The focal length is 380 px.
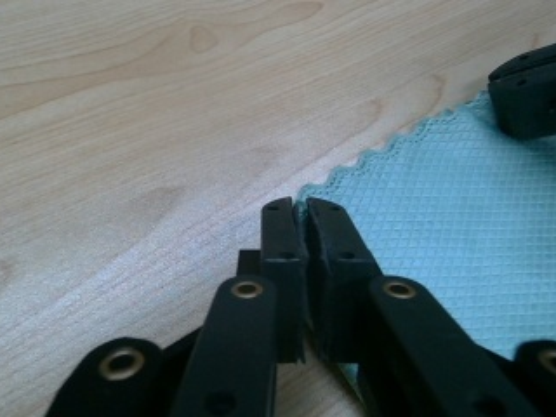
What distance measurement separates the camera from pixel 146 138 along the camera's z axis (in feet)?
0.407

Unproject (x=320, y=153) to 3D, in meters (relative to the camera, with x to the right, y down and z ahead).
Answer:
(0.015, -0.019, 0.132)

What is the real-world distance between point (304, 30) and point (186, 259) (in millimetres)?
110

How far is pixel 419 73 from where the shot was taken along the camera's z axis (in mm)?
158

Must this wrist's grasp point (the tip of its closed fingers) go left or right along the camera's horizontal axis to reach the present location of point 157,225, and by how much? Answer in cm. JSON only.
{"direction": "left", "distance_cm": 4.1}

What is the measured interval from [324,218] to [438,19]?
0.460 ft

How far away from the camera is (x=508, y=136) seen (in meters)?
0.135

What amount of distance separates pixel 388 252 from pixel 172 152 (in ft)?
0.243

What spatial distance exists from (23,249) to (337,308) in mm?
88

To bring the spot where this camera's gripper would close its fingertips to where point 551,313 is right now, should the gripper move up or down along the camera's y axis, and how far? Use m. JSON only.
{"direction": "down", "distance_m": 0.020}

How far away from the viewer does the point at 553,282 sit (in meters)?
0.107

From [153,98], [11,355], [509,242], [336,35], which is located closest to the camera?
[11,355]

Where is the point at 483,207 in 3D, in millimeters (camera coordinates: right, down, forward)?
(63, 0, 118)

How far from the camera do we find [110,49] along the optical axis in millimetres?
139

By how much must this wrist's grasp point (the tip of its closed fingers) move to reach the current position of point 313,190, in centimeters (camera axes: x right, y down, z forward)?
(0.6, -1.3, 0.2)

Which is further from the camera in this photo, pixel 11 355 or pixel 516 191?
pixel 516 191

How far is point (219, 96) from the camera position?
13.7 cm

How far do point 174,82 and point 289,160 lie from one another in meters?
0.052

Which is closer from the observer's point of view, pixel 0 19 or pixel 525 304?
pixel 525 304

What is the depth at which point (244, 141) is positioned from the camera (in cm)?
12.9

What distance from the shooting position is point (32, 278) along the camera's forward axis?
0.324 feet

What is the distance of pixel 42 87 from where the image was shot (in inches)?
5.00

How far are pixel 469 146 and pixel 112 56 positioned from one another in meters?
0.132

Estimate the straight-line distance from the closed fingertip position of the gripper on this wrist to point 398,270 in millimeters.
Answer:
31

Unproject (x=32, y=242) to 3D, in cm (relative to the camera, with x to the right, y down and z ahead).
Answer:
(-6.9, 1.0, 10.3)

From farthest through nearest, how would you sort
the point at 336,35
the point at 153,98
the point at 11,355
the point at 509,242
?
the point at 336,35 > the point at 153,98 > the point at 509,242 > the point at 11,355
